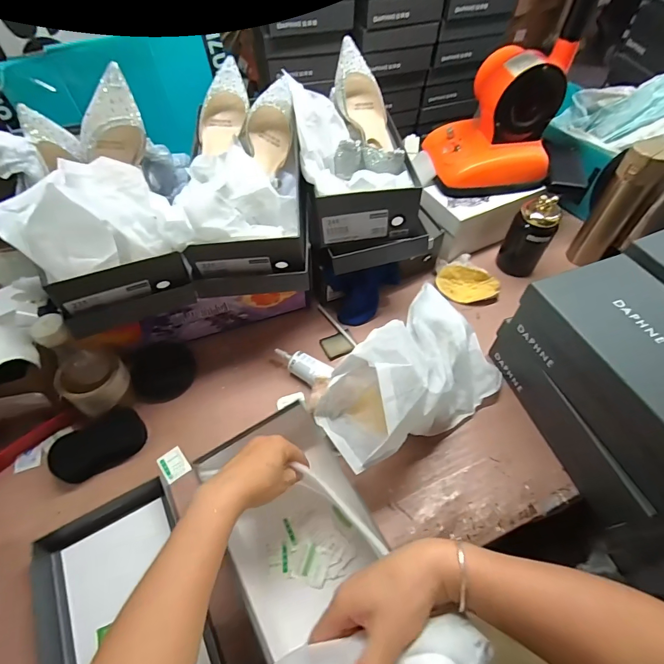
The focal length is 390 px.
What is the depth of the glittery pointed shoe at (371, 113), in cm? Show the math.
Opposite edges: (343, 37), (401, 172)
Physical size parallel to the image plane ≈ 24.3 cm
Apparent size = √((401 - 343)² + (172 - 37)²) = 147 px
Depth = focal length × physical size / apparent size = 390 × 24.3 / 147 = 64.5 cm
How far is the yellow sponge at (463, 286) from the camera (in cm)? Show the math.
Opposite edges: (434, 278), (499, 291)
Physical size parallel to the image plane ≈ 12.9 cm
Apparent size = √((499 - 434)² + (291 - 278)²) = 66 px
Depth = focal length × physical size / apparent size = 390 × 12.9 / 66 = 76.2 cm
